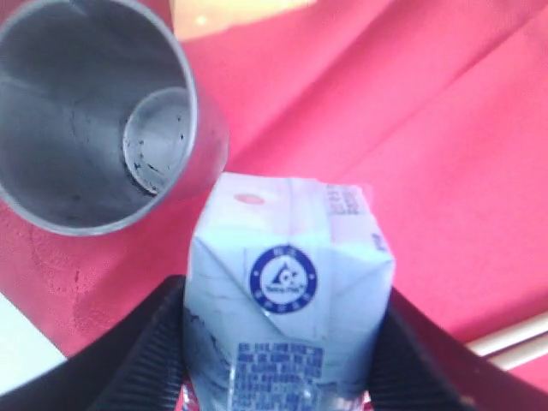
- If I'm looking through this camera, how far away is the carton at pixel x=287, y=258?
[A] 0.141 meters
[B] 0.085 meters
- [B]
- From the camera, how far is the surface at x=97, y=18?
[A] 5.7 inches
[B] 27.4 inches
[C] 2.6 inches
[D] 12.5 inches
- [A]
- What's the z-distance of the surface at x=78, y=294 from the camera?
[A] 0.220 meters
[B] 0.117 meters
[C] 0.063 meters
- [A]
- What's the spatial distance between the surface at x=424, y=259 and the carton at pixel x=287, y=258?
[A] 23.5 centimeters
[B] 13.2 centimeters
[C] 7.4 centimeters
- [B]
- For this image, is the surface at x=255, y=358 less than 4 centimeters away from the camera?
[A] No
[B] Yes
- [A]
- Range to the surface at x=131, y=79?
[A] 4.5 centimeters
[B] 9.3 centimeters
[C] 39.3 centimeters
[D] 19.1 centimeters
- [D]
